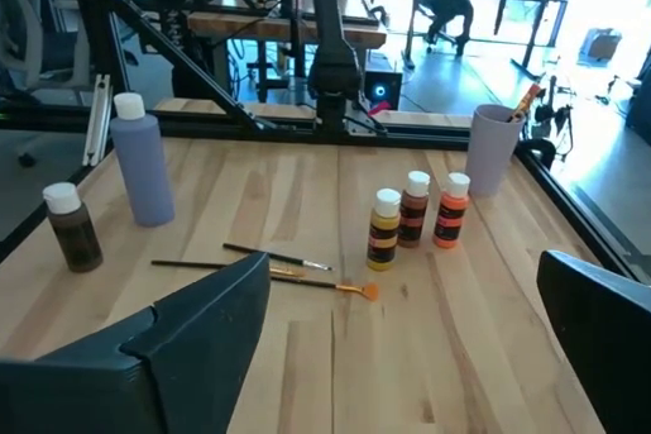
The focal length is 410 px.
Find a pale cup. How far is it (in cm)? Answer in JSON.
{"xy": [492, 149], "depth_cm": 62.2}
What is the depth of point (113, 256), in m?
0.47
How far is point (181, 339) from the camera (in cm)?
6.6
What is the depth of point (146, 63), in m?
2.68
